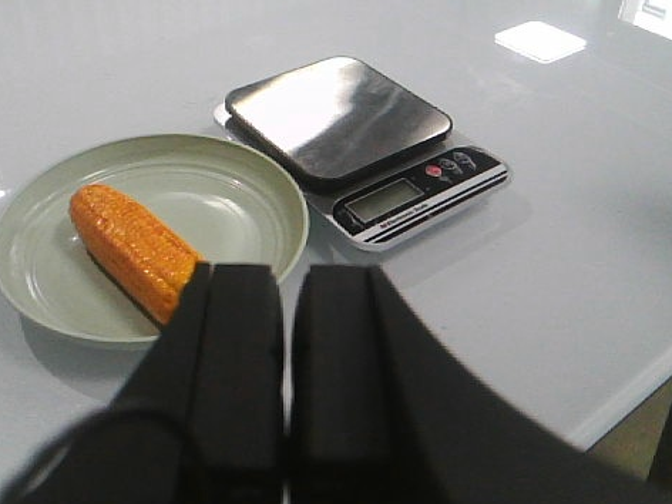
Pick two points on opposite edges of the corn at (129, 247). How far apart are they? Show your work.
Real span ≈ 4.4 cm
Edge pixels: (107, 273), (157, 217)
Span in pixels = √((157 - 107)² + (273 - 217)²) = 75 px
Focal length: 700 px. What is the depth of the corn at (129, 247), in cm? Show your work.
Depth = focal length · real span / span in pixels = 700 · 4.4 / 75 = 41.1 cm
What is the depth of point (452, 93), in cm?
64.0
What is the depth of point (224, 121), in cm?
55.4
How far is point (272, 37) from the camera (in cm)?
72.8
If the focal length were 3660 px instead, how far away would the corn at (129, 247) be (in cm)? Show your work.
Depth = focal length · real span / span in pixels = 3660 · 4.4 / 75 = 214.7 cm
